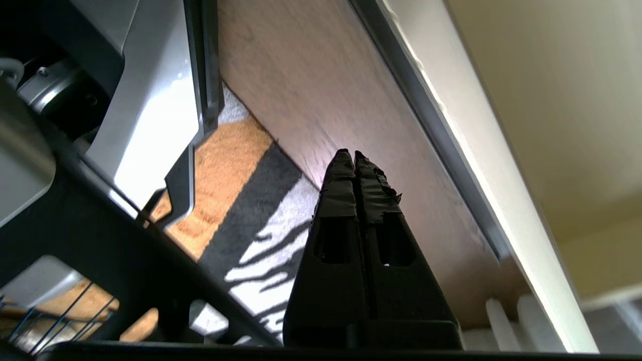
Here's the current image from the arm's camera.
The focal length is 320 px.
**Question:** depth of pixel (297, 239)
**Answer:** It's roughly 73.7 cm from the lens.

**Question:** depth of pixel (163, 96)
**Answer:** It's roughly 33.1 cm from the lens.

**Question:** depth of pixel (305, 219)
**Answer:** It's roughly 70.8 cm from the lens.

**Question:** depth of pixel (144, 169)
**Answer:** It's roughly 38.4 cm from the lens.

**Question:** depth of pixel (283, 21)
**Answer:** It's roughly 51.8 cm from the lens.

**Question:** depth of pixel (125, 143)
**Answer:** It's roughly 35.5 cm from the lens.

